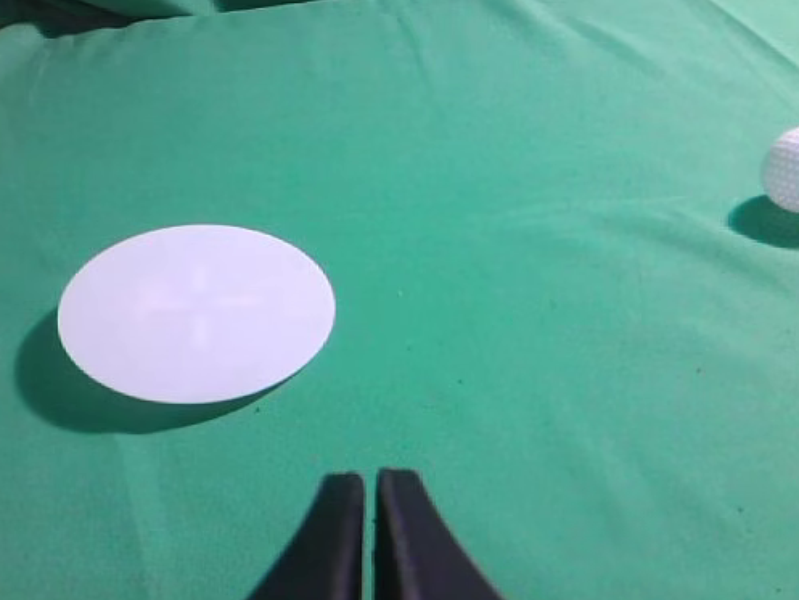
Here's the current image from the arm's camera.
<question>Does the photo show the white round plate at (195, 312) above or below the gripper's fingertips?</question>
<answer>above</answer>
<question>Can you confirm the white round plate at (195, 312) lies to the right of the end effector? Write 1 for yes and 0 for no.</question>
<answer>0</answer>
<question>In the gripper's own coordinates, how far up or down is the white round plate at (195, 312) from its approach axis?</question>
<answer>4.7 cm down</answer>
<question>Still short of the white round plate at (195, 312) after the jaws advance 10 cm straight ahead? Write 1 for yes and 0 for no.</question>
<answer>1</answer>
